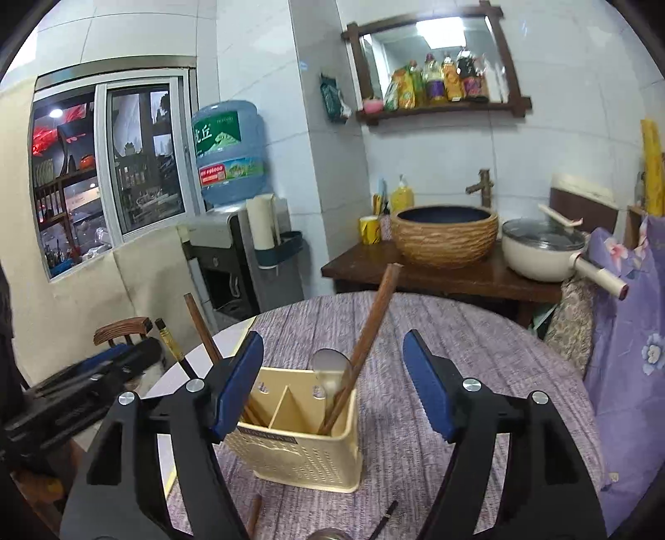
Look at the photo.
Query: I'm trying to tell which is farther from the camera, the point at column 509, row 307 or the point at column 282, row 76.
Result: point at column 282, row 76
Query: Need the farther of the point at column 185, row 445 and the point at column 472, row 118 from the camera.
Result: point at column 472, row 118
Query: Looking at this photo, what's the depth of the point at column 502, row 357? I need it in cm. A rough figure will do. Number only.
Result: 36
